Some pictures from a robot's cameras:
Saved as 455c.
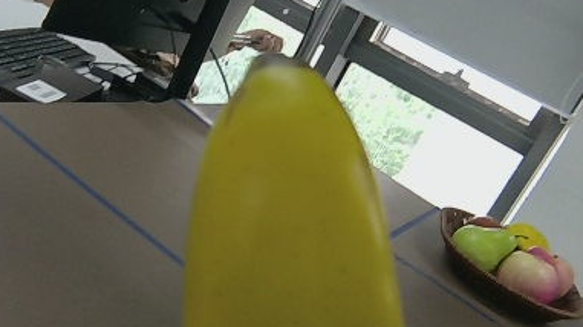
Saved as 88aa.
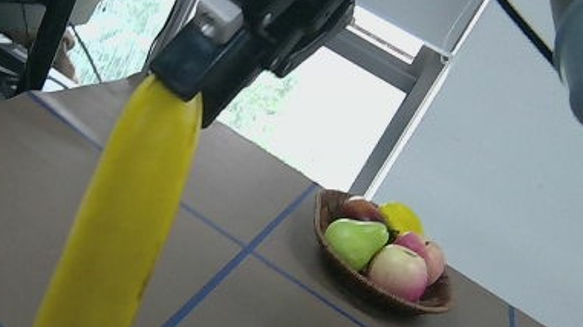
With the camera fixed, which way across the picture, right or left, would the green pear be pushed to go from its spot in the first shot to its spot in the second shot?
Left.

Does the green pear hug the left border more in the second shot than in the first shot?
Yes.

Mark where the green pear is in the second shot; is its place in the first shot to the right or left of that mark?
Right.

